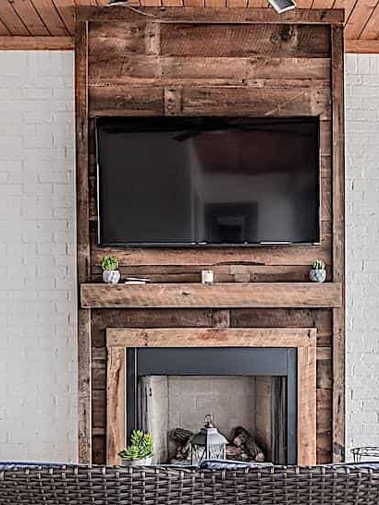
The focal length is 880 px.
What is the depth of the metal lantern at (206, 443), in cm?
499.6
